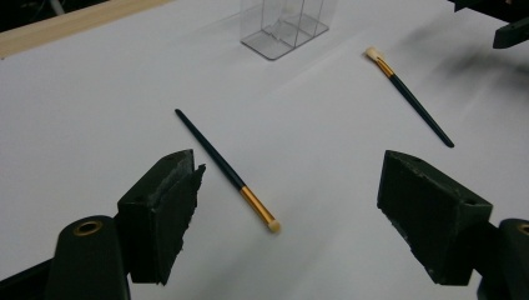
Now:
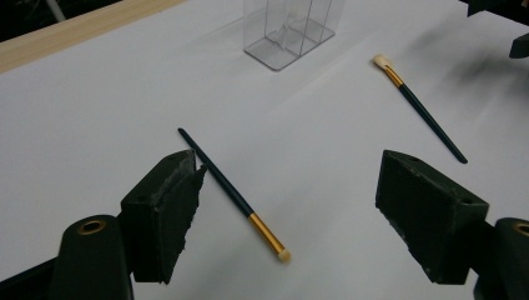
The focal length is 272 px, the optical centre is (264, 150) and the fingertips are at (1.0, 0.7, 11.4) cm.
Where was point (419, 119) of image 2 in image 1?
[409, 107]
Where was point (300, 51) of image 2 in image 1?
[294, 43]
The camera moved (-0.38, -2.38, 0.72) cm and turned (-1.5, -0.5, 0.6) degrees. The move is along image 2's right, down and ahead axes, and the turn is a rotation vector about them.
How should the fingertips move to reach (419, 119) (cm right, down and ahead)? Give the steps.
In image 1: (409, 107)
Lens distortion: small
Corrected for the turn = (409, 107) rotated by (1.5, 0.5, -0.6) degrees = (412, 98)
Disparity in y = 98 − 119 = -21 px
Pixels from centre = 98 − 150 = -52 px
Depth = (focal length × move down − pixels from centre × move ahead) ÷ disparity = (272 × (-2.38) − (-52) × 0.72) ÷ (-21) = (-647.36 − (-37.44)) ÷ (-21) = -609.92 ÷ (-21) = 29.0 cm
Right of the camera ≈ 16.7 cm
Down from the camera ≈ -3.3 cm
From the fingertips = (right, down, depth) − fingertips = (16.7, -3.3, 29.0) − (1.0, 0.7, 11.4) = (15.7, -4.0, 17.6) cm
Is that point where the fingertips would close? no
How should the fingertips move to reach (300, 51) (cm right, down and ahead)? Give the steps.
In image 1: (294, 43)
Lens distortion: small
Corrected for the turn = (294, 43) rotated by (1.5, 0.5, -0.6) degrees = (296, 34)
Disparity in y = 34 − 51 = -17 px
Pixels from centre = 34 − 150 = -116 px
Depth = (focal length × move down − pixels from centre × move ahead) ÷ disparity = (272 × (-2.38) − (-116) × 0.72) ÷ (-17) = (-647.36 − (-83.52)) ÷ (-17) = -563.84 ÷ (-17) = 33.2 cm
Right of the camera = (x − centre x) × depth ÷ focal length = (300 − 264) × 33.2 ÷ 272 = 4.4 cm
Down from the camera = (y − centre y) × depth ÷ focal length = (51 − 150) × 33.2 ÷ 272 = -12.1 cm
From the fingertips = (right, down, depth) − fingertips = (4.4, -12.1, 33.2) − (1.0, 0.7, 11.4) = (3.4, -12.8, 21.8) cm
Is that point where the fingertips would close? no
